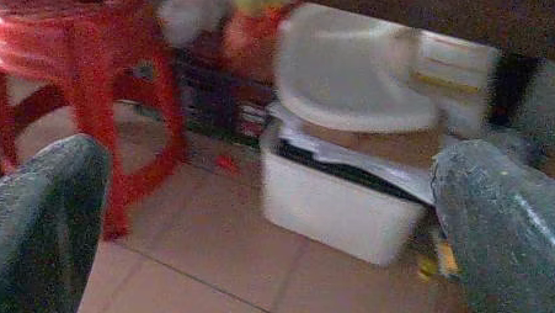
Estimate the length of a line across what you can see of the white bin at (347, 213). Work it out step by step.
True size ≈ 30.7 cm
Edge pixels: (263, 165), (403, 246)
Size in the image = √((403 - 263)² + (246 - 165)²) = 162 px
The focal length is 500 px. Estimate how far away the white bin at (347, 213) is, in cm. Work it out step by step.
Distance from the camera = focal length · true size / size in the image = 500 · 30.7 / 162 = 94.8 cm
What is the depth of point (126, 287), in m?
0.95
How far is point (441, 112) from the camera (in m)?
0.94
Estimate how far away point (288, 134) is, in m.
0.92
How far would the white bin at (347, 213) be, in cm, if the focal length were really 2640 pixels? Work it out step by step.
Distance from the camera = focal length · true size / size in the image = 2640 · 30.7 / 162 = 500.3 cm
